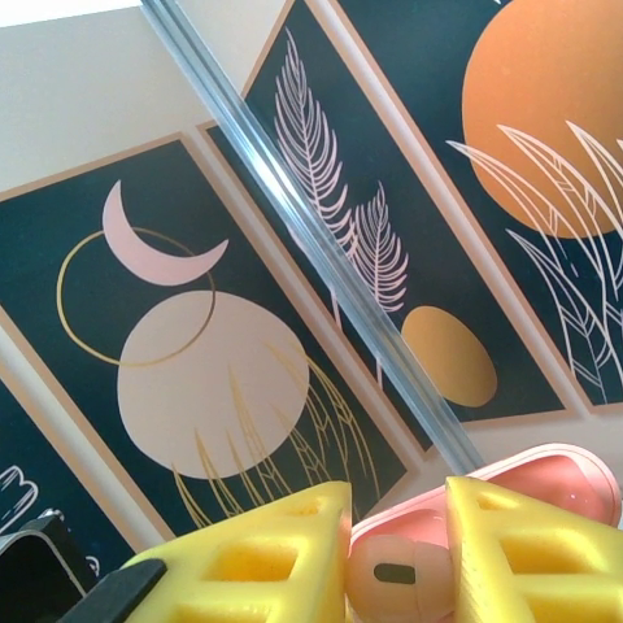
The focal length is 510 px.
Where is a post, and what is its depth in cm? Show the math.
Pixel: (325, 273)
Edges: (298, 242), (325, 224)
Size in pixels = sqrt((325 - 298)^2 + (242 - 224)^2) = 32 px
True size: about 5.1 cm
Depth = focal length * true size / size in pixels = 510 * 5.1 / 32 = 81.3 cm
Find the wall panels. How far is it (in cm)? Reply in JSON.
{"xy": [597, 195], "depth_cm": 49.2}
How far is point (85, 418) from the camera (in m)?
0.602
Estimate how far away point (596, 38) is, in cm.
42.2
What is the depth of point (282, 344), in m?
0.757
